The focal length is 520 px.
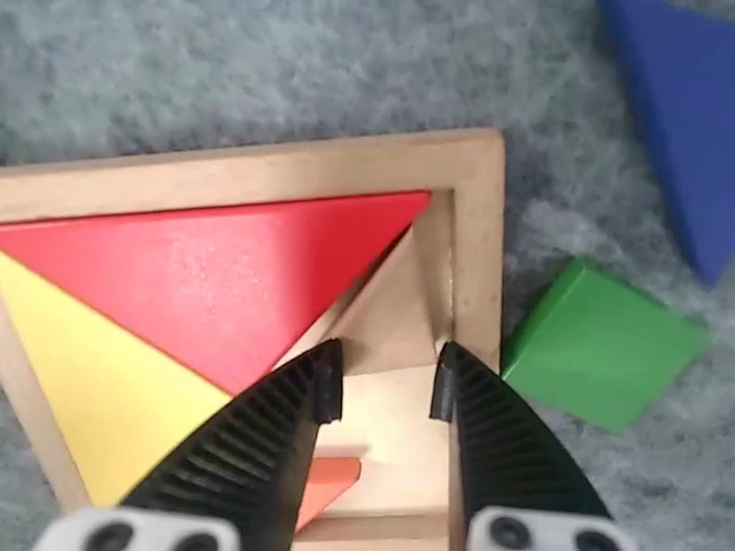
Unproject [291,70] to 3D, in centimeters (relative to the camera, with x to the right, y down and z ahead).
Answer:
(-1.4, -4.0, 10.5)

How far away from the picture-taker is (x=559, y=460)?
0.287ft

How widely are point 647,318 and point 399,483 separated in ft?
0.267

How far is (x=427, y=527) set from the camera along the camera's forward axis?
0.153 metres

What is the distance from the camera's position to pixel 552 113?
10.6 centimetres

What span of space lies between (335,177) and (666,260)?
0.077 m

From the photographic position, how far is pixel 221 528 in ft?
0.235

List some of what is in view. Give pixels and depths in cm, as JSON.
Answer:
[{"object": "red triangle", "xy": [219, 277], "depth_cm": 11.5}, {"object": "green square", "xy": [597, 346], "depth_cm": 12.1}, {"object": "blue triangle", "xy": [689, 127], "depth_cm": 9.7}, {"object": "tray wall", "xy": [477, 254], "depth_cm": 11.4}]

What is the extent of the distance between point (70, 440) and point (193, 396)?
0.039 metres

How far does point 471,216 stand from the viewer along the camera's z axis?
110 mm

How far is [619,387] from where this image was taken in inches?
4.97

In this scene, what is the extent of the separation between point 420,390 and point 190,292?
63mm

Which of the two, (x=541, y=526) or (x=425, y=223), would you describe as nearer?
(x=541, y=526)

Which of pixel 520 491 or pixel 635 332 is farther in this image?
pixel 635 332

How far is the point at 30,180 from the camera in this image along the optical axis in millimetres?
107

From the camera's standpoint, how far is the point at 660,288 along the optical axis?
4.80 inches

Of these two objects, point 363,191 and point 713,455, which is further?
point 713,455

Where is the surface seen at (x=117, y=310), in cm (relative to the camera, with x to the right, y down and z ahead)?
(-5.6, 0.9, 11.9)
